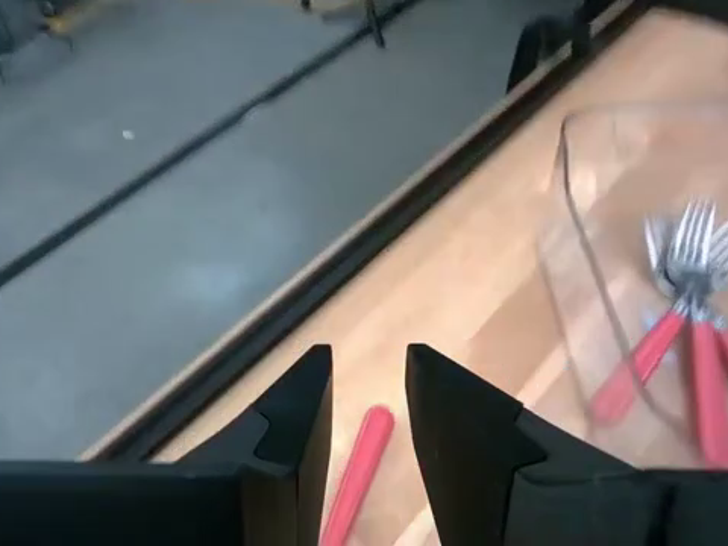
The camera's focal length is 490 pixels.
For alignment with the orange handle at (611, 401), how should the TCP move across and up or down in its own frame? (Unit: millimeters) Go 175 mm to the right and 125 mm down.
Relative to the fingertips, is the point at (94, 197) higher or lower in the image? The point at (94, 197) is higher in the image.
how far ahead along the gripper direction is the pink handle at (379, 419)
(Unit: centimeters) 17.3 cm or so.
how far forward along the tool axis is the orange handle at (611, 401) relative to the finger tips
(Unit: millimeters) 169 mm in the pointing direction.
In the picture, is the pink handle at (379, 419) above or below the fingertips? In the picture, the pink handle at (379, 419) is below the fingertips.
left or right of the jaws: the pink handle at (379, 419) The answer is right.
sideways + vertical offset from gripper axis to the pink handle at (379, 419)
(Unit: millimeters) To line the gripper up with the pink handle at (379, 419) in its own frame, it should move 27 mm to the right and 141 mm down.
